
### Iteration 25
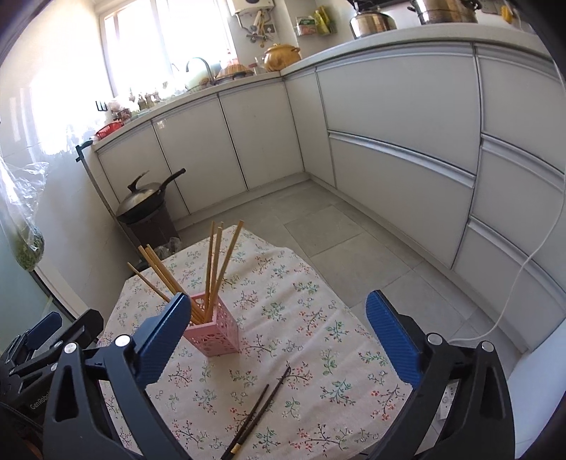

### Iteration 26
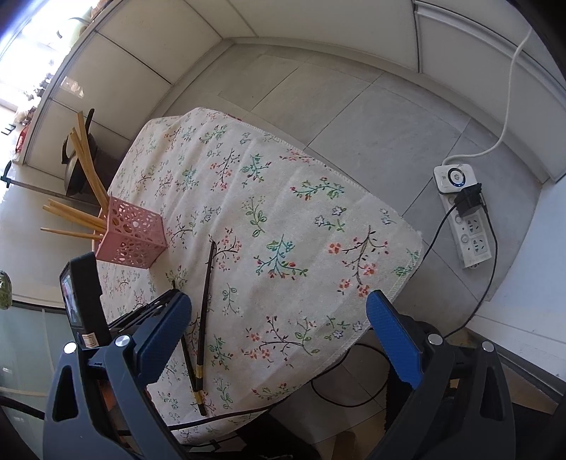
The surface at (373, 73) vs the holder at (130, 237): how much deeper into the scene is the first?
25.0 centimeters.
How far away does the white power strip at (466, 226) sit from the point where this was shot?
30.6 centimeters.
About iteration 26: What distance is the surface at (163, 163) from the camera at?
36.5 centimeters.
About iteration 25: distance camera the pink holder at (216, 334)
31.2 centimeters.
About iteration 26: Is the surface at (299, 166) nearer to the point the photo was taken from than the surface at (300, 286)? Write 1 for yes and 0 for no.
0
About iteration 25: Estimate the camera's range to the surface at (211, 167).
121.6 centimeters.
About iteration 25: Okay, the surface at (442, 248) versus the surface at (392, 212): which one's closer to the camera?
The surface at (442, 248).
